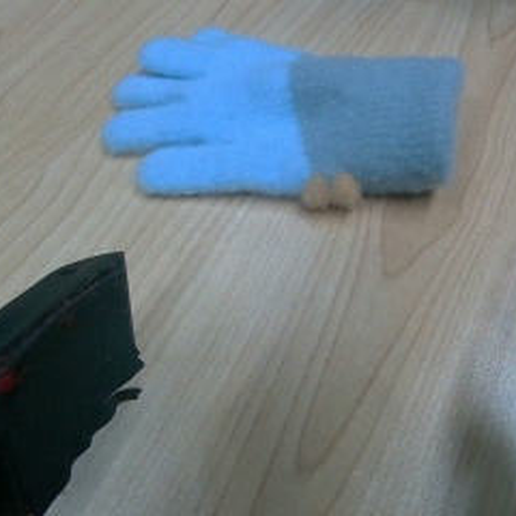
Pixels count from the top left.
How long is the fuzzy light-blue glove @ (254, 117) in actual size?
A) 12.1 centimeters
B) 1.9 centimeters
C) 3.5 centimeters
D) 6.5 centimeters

A) 12.1 centimeters

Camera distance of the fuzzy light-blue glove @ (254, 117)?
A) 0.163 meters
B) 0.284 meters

A) 0.163 meters

